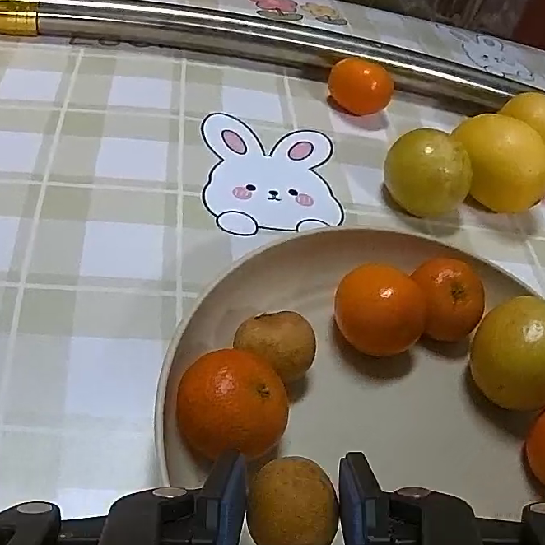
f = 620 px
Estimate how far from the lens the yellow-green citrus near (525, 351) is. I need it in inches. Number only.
9.0
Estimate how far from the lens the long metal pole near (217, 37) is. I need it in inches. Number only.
14.3
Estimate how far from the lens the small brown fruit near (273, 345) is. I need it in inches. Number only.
8.5
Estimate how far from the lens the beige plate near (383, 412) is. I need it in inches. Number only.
9.4
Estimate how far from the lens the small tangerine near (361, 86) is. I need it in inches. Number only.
14.0
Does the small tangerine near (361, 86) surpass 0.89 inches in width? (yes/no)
Yes.
